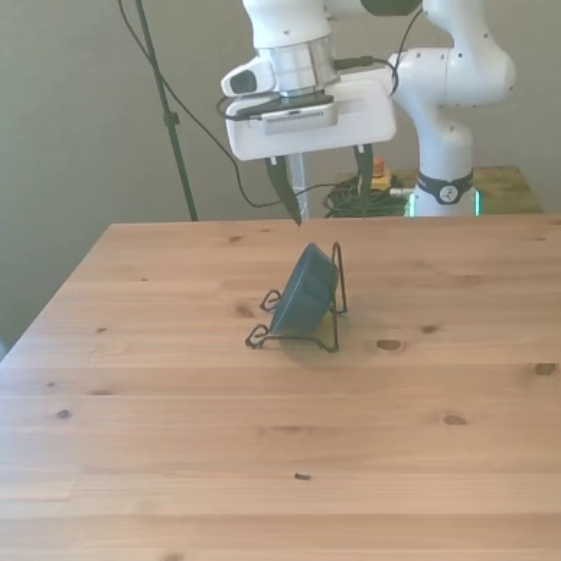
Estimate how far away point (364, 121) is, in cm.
65.0
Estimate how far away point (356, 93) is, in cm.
63.4
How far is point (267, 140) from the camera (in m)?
0.672
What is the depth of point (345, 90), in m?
0.633
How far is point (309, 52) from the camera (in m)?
0.598
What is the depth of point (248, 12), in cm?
59.4
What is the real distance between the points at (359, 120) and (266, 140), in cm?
11.5
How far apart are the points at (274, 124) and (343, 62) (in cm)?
10.7
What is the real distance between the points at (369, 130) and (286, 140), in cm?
10.0
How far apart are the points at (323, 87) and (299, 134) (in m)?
0.064
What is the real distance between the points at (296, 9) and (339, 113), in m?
0.120
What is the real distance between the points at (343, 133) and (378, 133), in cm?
4.0
